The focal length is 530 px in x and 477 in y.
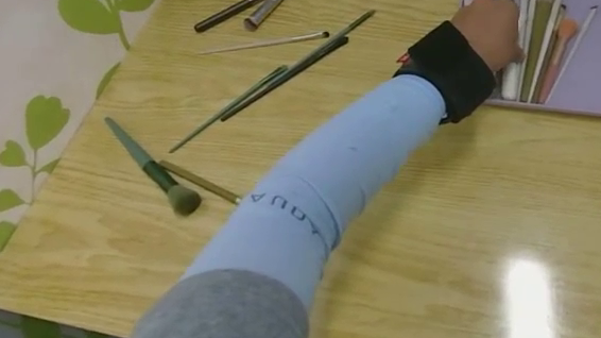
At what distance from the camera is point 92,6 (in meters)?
0.569

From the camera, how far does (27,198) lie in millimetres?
565

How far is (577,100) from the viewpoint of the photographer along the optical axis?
0.460 meters

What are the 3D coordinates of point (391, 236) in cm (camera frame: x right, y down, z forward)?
(7.7, 6.1, 45.8)

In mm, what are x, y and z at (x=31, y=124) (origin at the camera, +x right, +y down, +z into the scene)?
(-249, -50, 541)

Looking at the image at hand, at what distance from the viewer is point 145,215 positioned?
0.532m

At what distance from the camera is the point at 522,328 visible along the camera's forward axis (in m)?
0.401

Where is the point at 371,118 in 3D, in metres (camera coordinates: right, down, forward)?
(0.047, -0.037, 0.346)

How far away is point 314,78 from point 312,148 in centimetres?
24.5

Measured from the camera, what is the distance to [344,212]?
330mm

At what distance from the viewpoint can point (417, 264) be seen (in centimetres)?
44.2

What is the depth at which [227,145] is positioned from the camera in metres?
0.547

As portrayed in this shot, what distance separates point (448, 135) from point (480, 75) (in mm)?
119

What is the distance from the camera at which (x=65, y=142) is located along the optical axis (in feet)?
1.944
